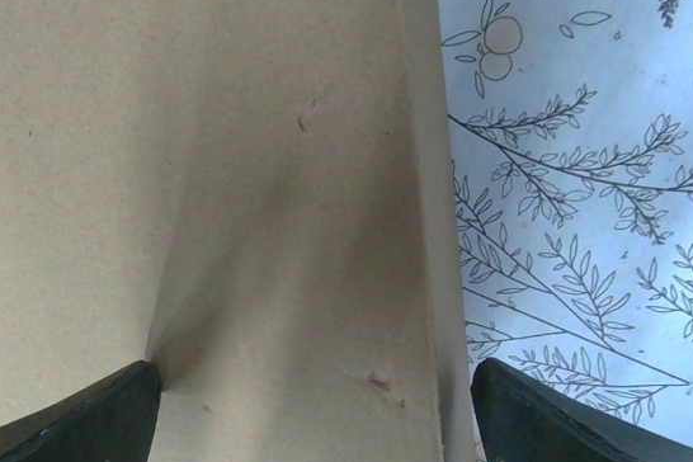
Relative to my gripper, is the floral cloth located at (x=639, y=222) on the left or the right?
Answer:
Right
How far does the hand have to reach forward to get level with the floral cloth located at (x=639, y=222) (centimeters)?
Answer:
3.7 cm
